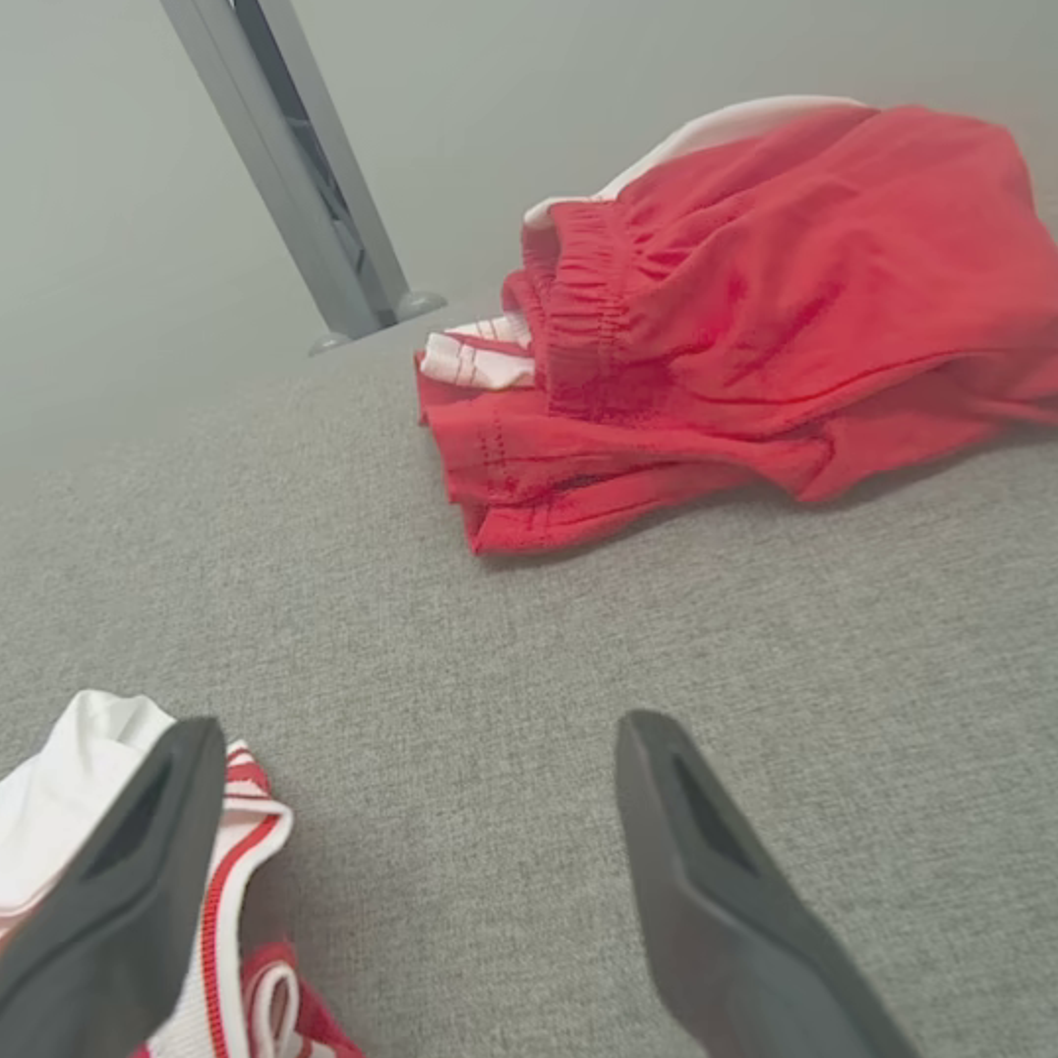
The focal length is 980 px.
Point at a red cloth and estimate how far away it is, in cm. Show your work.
Pixel: (807, 311)
Edge pixels: (426, 419), (1051, 238)
Apparent size = √((1051 − 426)² + (419 − 238)²) = 651 px
Actual size ≈ 15.4 cm
Distance = focal length × actual size / apparent size = 980 × 15.4 / 651 = 23.2 cm
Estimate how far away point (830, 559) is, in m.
0.23
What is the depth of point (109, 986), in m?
0.07
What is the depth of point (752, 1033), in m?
0.07
